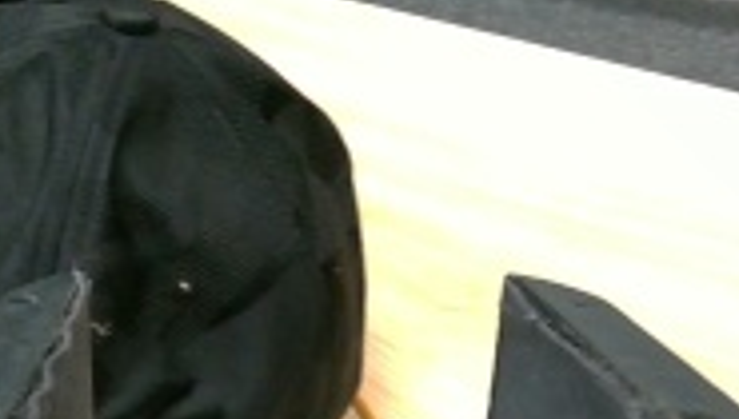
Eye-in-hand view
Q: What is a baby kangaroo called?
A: A joey
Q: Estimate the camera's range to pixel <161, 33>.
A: Approximately 23.9 centimetres
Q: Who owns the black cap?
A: Can't tell from the photo
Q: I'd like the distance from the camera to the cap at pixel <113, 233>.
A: Approximately 21.0 centimetres
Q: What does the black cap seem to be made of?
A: Fabric
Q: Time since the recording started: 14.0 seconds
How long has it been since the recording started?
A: 14.0 seconds
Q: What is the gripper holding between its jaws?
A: Nothing, it seems open
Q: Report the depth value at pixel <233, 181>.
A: Approximately 23.5 centimetres
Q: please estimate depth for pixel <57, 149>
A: Approximately 21.0 centimetres
